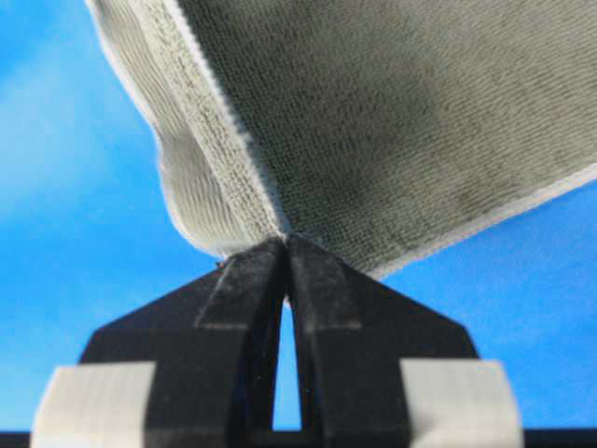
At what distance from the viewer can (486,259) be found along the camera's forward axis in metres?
0.217

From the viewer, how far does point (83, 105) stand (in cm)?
25.8

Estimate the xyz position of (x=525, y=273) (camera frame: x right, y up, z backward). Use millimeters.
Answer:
(81, -14, -213)

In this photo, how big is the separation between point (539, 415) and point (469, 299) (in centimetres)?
4.8

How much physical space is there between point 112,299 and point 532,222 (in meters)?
0.176

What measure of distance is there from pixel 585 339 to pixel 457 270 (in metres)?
0.048

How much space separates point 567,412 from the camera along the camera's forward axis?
0.700ft

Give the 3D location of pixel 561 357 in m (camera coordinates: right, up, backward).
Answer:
(0.093, -0.044, -0.212)

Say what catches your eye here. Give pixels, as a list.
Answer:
- towel (392, 112)

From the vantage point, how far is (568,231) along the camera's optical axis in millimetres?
206

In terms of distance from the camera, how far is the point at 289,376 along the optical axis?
0.256 metres

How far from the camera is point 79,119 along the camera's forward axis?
0.851 feet

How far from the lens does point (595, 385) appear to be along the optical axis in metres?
0.209

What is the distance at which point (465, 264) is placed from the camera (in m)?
0.220

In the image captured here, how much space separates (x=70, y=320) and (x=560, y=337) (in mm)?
207
